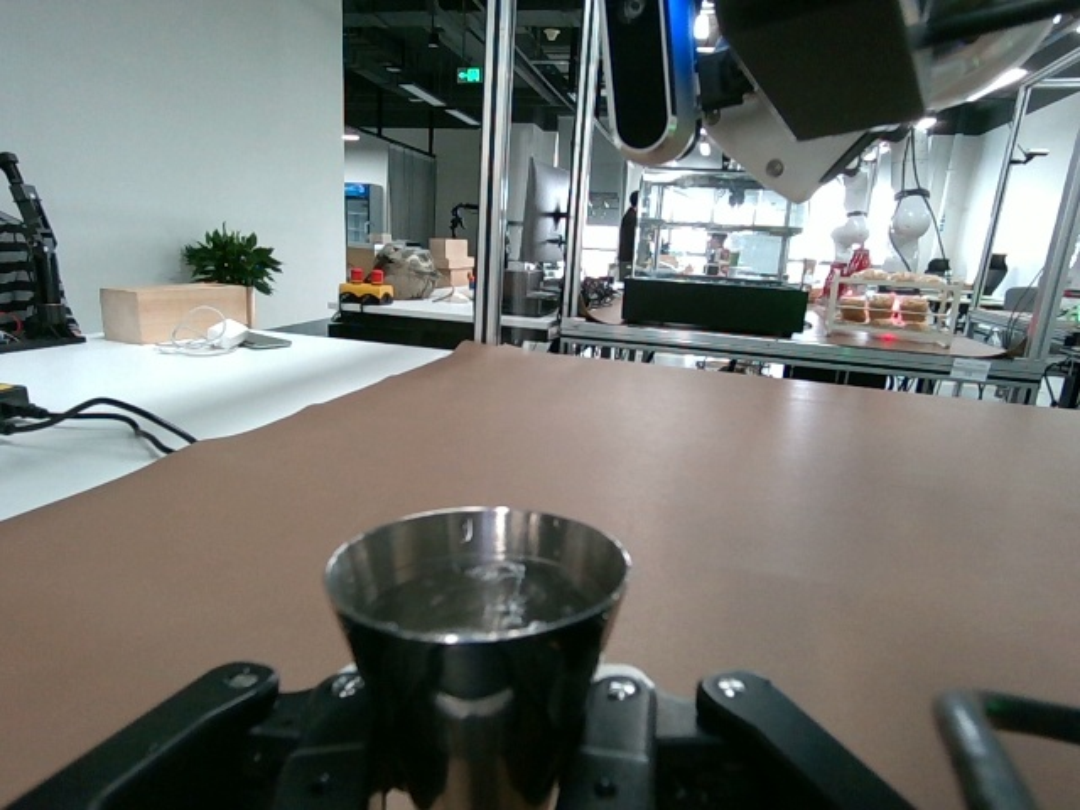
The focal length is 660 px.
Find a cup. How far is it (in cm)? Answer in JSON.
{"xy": [475, 611], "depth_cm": 16.6}
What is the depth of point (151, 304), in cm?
114.5
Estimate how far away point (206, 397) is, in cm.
82.9
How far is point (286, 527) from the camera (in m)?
0.458
